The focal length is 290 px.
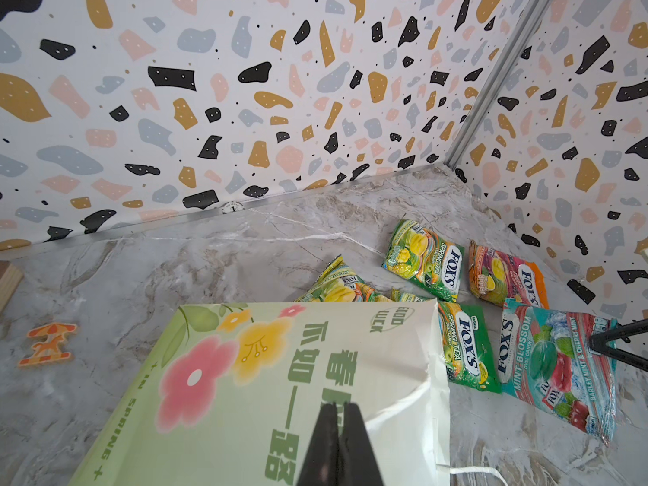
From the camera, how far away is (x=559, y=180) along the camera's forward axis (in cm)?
61.9

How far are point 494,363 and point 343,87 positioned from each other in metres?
0.51

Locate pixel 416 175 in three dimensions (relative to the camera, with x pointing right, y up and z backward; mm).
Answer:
(240, 161, -742)

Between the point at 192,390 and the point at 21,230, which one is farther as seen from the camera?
the point at 21,230

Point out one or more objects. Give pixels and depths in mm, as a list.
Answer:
- paper bag [249,388]: 172 mm
- teal-red packet [559,366]: 332 mm

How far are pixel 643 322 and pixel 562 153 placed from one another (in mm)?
455

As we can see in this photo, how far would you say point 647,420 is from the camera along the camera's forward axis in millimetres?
427

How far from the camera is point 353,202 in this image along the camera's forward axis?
621 mm

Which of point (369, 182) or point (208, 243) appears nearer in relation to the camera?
point (208, 243)

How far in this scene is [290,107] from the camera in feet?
1.65

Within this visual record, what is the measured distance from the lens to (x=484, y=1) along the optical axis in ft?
1.75

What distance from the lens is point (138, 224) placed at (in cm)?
49.9

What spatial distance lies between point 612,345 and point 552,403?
0.09 m

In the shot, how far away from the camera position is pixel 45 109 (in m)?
0.36

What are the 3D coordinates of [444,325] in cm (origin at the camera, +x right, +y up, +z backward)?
(18.7, -12.0, -43.0)

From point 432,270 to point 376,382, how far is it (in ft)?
1.31

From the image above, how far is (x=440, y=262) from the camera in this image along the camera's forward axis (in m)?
0.52
